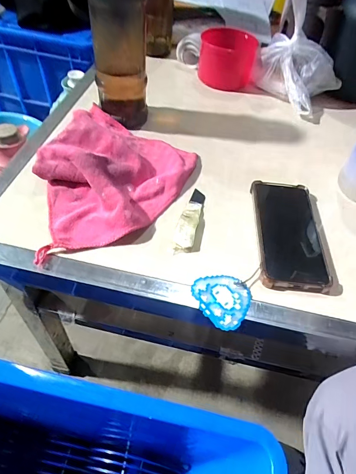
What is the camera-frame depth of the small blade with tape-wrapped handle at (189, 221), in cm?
41.1
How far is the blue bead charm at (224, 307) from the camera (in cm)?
35.0
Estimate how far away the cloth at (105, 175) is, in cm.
42.3
